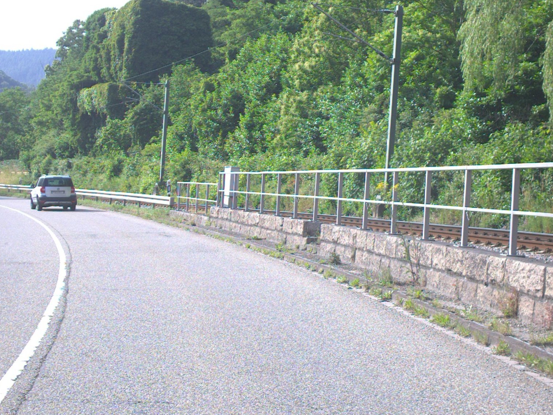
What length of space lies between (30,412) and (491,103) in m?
35.9

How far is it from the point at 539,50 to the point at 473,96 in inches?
108

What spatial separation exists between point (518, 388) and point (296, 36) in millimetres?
64353

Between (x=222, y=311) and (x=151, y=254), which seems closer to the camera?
(x=222, y=311)

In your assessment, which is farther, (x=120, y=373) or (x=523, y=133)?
(x=523, y=133)

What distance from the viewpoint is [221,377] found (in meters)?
9.80

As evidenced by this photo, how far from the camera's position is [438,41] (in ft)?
168

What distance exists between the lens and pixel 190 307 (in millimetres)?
15077

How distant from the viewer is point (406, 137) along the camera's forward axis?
4876 cm

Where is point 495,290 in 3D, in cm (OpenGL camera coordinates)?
(251, -94, -1421)

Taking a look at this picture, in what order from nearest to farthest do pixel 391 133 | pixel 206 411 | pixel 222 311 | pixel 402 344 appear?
pixel 206 411 → pixel 402 344 → pixel 222 311 → pixel 391 133

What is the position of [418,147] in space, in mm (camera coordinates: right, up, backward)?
(4974, 2085, -43351)

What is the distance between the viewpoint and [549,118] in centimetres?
4055

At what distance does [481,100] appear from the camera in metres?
42.9

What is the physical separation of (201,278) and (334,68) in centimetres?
4786

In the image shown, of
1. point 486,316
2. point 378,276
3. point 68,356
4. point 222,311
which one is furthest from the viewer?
point 378,276

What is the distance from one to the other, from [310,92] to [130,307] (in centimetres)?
5287

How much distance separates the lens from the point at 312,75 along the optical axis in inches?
2567

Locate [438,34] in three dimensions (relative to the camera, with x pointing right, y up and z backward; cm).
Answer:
(672, 712, -5123)

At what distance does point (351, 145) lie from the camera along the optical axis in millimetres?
50456

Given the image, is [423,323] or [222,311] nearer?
[423,323]

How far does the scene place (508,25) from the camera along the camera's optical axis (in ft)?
124

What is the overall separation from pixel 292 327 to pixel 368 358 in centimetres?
240
